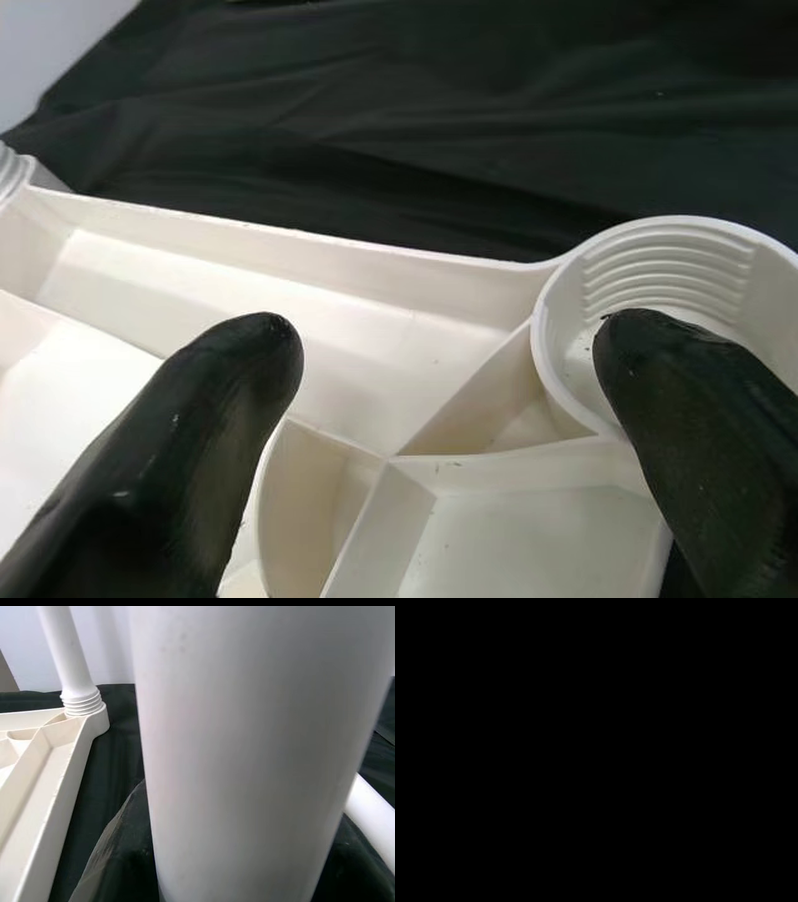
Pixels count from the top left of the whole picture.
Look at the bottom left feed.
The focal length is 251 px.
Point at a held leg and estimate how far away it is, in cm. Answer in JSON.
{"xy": [247, 748], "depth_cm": 4.5}
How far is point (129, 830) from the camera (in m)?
0.061
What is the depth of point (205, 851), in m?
0.052
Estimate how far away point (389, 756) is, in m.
0.265
